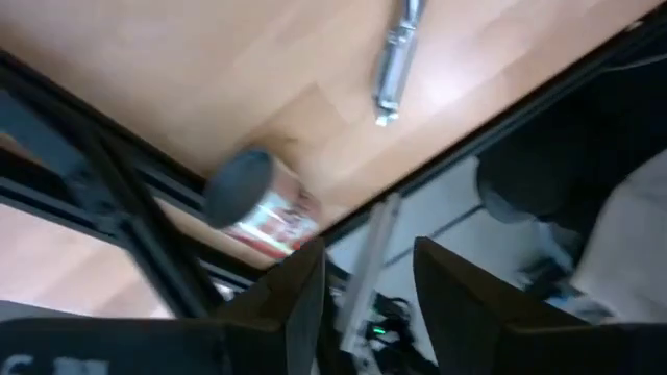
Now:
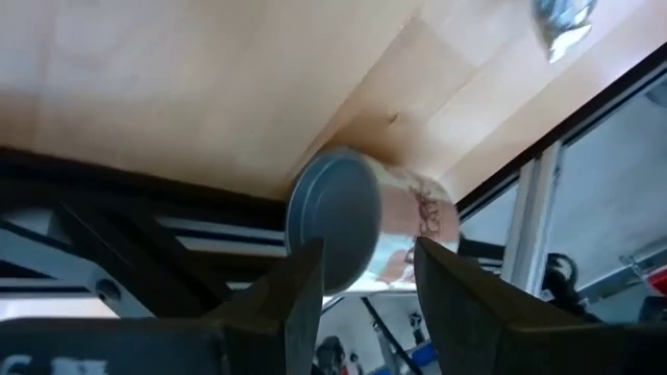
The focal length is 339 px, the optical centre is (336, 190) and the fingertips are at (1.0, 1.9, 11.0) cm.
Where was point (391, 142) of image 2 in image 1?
[288, 156]
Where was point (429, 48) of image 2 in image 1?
[320, 104]
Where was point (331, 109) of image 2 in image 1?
[252, 125]
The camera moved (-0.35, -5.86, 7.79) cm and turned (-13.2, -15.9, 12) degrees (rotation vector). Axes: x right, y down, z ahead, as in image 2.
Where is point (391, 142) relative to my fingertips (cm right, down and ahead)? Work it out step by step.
Match in image 1: (288, 156)
Lens distortion: small
With the camera's turn undone = (288, 156) rotated by (13.2, 15.9, -12) degrees = (368, 75)
Parallax in y = 75 − 142 = -67 px
Pixels from centre = 75 − 190 = -115 px
Depth = (focal length × move down − pixels from centre × move ahead) / parallax = (339 × (-5.86) − (-115) × 7.79) / (-67) = (-1986.54 − (-895.85)) / (-67) = -1090.69 / (-67) = 16.3 cm
Right of the camera = (x − centre x) × depth / focal length = (391 − 336) × 16.3 / 339 = 2.6 cm
Down from the camera = (y − centre y) × depth / focal length = (142 − 190) × 16.3 / 339 = -2.3 cm
Offset = (right, down, depth) − fingertips = (2.6, -2.3, 16.3) − (1.0, 1.9, 11.0) = (1.6, -4.2, 5.3) cm
If I closed now, would that point be between the fingertips? no
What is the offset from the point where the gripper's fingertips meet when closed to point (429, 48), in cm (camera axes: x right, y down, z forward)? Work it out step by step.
Match in image 1: (320, 104)
Lens distortion: small
With the camera's turn undone = (320, 104) rotated by (13.2, 15.9, -12) degrees = (389, 7)
Parallax in y = 7 − 48 = -41 px
Pixels from centre = 7 − 190 = -183 px
Depth = (focal length × move down − pixels from centre × move ahead) / parallax = (339 × (-5.86) − (-183) × 7.79) / (-41) = (-1986.54 − (-1425.57)) / (-41) = -560.97 / (-41) = 13.7 cm
Right of the camera = (x − centre x) × depth / focal length = (429 − 336) × 13.7 / 339 = 3.8 cm
Down from the camera = (y − centre y) × depth / focal length = (48 − 190) × 13.7 / 339 = -5.7 cm
Offset = (right, down, depth) − fingertips = (3.8, -5.7, 13.7) − (1.0, 1.9, 11.0) = (2.8, -7.6, 2.7) cm
If I closed now, would that point be between the fingertips? no
